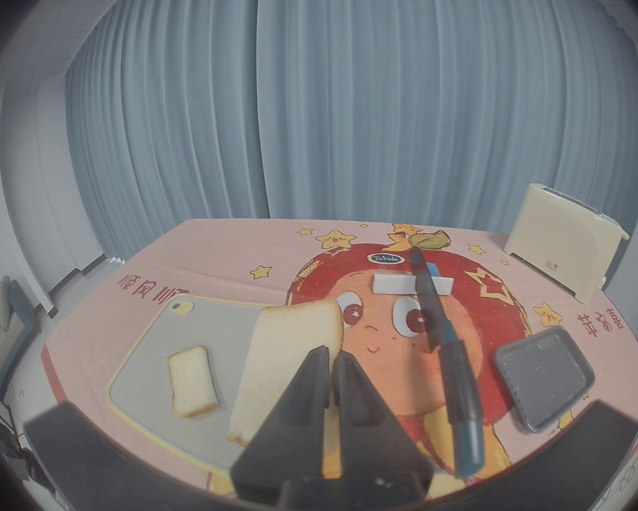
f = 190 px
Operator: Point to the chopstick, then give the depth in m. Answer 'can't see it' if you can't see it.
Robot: can't see it
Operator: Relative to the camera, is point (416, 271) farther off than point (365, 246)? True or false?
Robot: false
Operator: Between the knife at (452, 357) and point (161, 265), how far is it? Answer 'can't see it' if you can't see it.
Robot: 0.517 m
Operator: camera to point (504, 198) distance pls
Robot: 0.751 m
